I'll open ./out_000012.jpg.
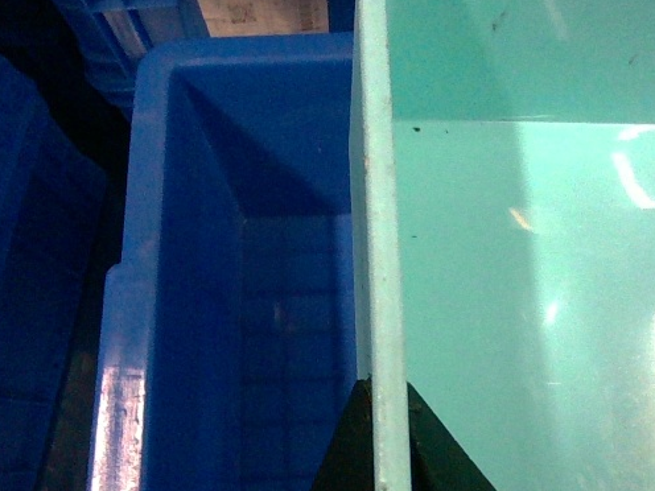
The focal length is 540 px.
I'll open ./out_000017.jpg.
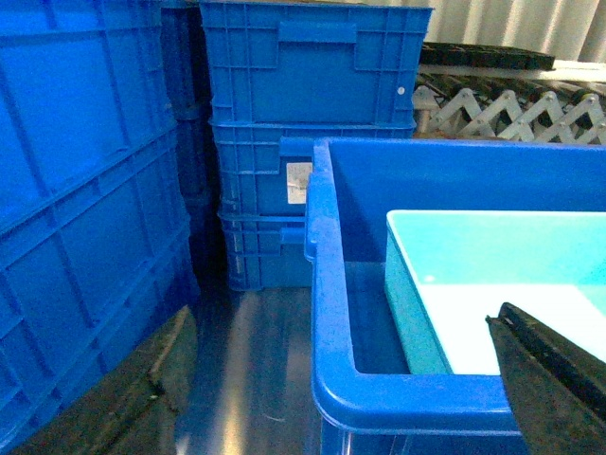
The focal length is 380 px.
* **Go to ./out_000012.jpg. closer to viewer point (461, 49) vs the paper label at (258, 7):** point (461, 49)
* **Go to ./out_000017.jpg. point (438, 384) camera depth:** 16 cm
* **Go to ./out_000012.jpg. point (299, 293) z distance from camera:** 41 cm
